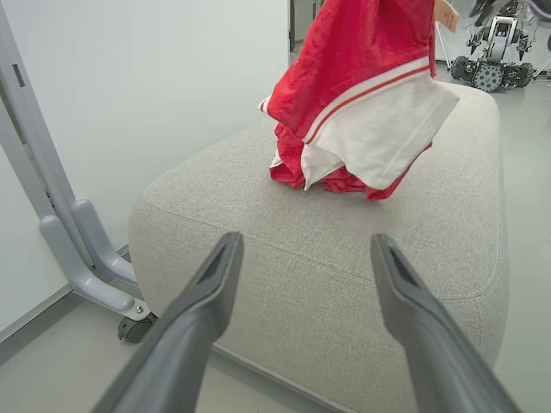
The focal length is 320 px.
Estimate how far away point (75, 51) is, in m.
0.58
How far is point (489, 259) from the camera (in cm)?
37.7
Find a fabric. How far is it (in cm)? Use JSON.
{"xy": [360, 105], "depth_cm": 34.3}
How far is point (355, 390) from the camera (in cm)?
41.0
